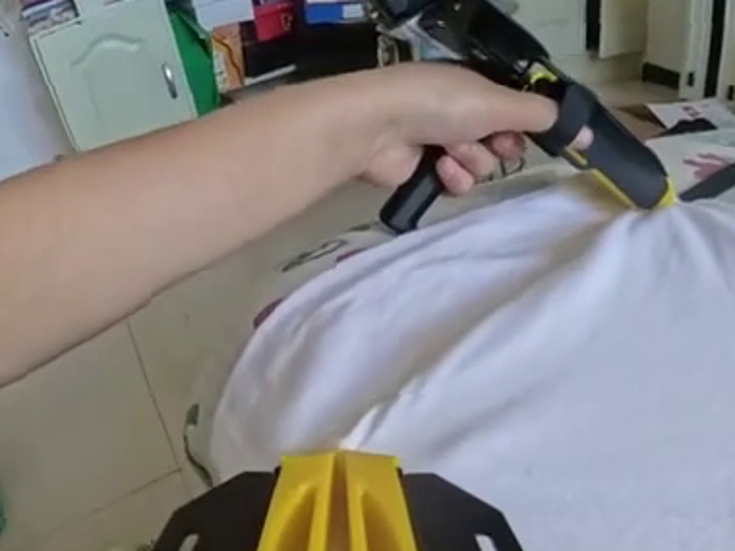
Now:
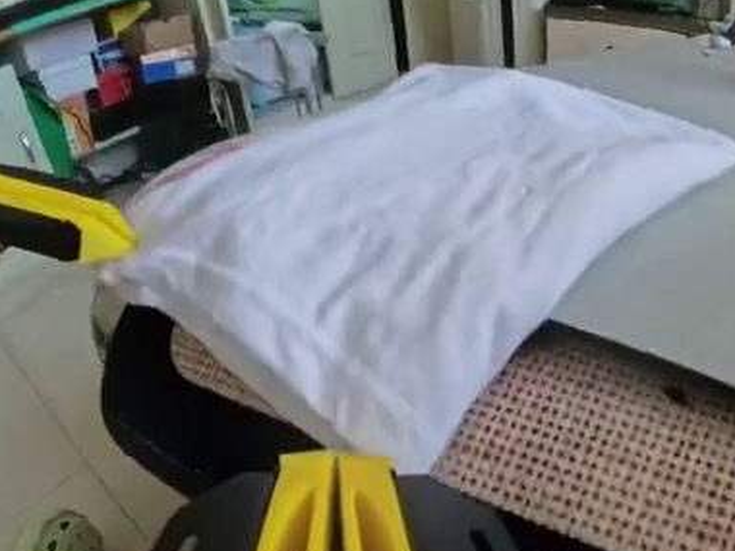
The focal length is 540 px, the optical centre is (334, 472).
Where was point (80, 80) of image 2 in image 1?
[236, 9]
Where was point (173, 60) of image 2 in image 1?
[340, 2]
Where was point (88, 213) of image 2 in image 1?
moved
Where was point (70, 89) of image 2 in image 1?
[224, 19]
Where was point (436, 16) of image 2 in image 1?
out of view
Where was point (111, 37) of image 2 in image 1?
out of view
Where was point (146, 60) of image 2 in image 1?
out of view
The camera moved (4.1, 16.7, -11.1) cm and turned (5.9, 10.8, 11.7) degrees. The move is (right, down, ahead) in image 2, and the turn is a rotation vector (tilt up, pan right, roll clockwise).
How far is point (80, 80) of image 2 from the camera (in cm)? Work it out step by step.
In image 1: (236, 9)
Lens distortion: too large to triangulate
Depth: about 160.8 cm
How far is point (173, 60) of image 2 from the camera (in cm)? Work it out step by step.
In image 1: (340, 2)
Lens distortion: too large to triangulate
Depth: about 158.7 cm
